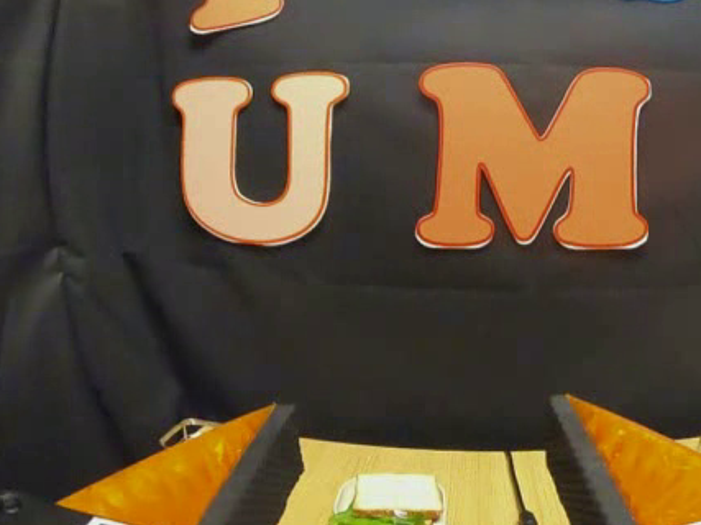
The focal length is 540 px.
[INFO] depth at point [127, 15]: 32 inches
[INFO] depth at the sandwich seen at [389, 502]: 23 inches
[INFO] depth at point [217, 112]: 31 inches
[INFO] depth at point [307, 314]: 33 inches
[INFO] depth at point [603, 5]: 24 inches
